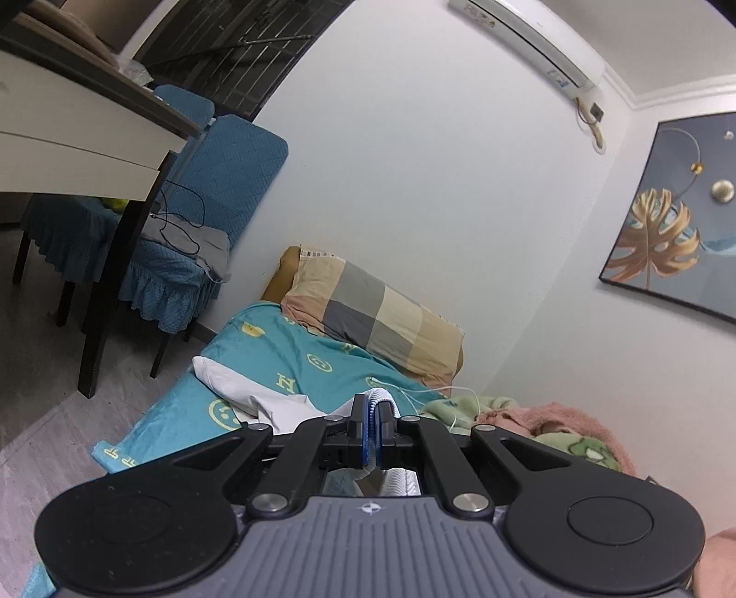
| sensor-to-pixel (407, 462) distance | 0.10 m |
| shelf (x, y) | shelf not found |
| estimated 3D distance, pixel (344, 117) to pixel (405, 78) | 0.35 m |
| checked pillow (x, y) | (377, 318) |
